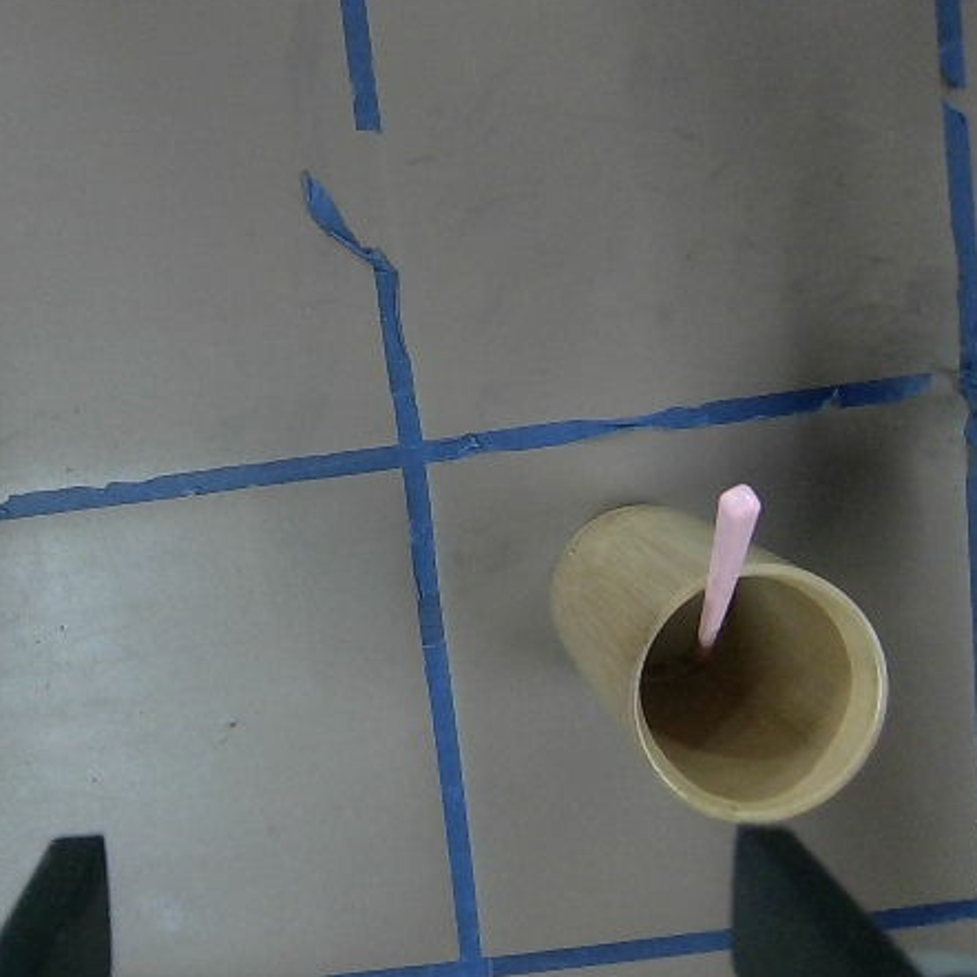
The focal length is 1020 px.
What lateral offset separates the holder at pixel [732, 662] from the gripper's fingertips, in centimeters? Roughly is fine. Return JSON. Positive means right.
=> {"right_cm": 15}
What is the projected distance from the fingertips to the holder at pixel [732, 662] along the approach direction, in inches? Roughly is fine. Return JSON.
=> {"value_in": 10}
